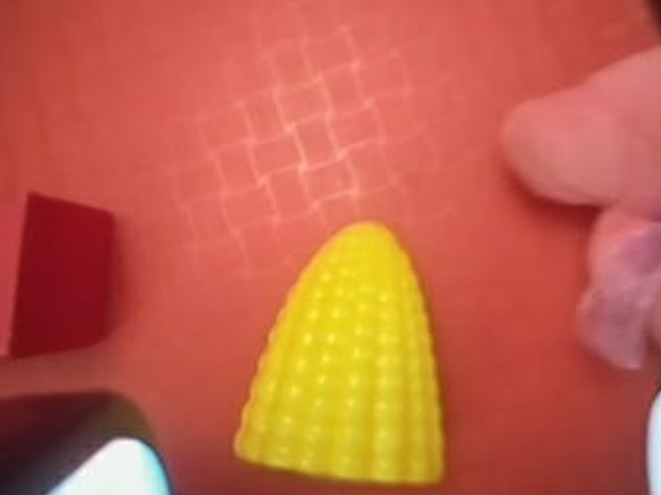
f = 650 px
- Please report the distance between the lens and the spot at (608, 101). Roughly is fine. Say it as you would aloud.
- one hundred three millimetres
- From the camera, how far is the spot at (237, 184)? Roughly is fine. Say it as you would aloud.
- one hundred thirty-four millimetres
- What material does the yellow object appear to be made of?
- It appears to be plastic.
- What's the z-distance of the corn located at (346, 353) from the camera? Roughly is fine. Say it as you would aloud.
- one hundred six millimetres
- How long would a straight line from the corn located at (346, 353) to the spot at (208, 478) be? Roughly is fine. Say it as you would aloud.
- forty-five millimetres
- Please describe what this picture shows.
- A yellow toy resembling a piece of corn lies on a reddish woven-textured surface, with a red block on the left and part of what appears to be a hand on the right.
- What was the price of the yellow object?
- The photo cannot show that.
